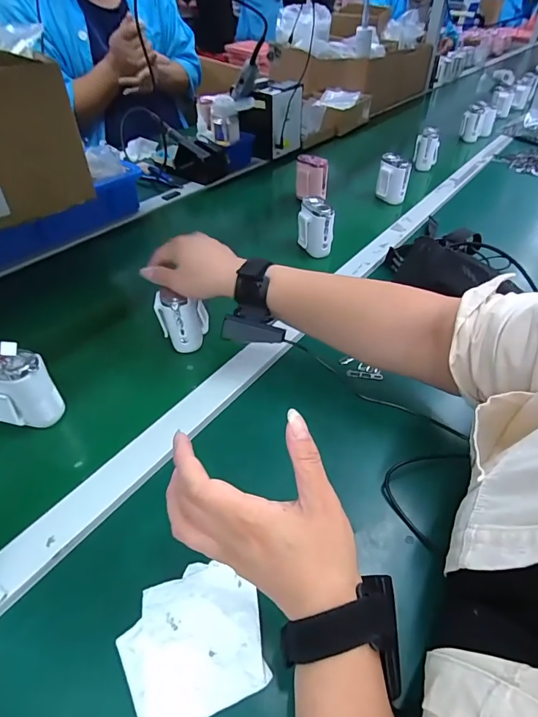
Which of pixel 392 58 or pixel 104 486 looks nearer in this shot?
pixel 104 486

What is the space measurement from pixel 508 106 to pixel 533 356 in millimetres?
1549

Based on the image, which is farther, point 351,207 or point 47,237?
point 351,207

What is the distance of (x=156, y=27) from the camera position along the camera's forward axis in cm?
118.0

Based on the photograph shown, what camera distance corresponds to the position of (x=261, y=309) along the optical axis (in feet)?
1.466

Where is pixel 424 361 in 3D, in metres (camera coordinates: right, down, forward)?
(0.156, 0.003, 0.398)

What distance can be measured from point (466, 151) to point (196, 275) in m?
1.138

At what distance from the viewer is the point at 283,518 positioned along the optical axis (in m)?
0.243

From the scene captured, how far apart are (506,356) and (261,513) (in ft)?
0.722

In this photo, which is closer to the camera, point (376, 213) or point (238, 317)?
point (238, 317)

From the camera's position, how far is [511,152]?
1086 millimetres

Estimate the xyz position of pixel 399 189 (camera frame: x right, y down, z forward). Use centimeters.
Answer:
(27.7, -35.3, 84.1)

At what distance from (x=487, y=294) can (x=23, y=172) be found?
59.1 centimetres

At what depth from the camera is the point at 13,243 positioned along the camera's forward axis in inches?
26.96

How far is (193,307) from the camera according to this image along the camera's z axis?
48.5 centimetres

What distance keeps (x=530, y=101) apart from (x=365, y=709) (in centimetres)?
195.4

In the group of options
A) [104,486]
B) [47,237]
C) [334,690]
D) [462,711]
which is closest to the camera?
[462,711]

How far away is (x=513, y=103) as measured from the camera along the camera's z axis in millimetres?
1398

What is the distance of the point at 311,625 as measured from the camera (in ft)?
0.764

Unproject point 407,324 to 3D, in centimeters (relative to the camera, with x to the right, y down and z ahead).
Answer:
(13.8, -3.3, 39.4)

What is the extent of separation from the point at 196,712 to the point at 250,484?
177mm

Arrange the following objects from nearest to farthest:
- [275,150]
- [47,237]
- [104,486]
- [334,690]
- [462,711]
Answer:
[462,711]
[334,690]
[104,486]
[47,237]
[275,150]

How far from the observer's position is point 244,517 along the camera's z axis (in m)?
0.241
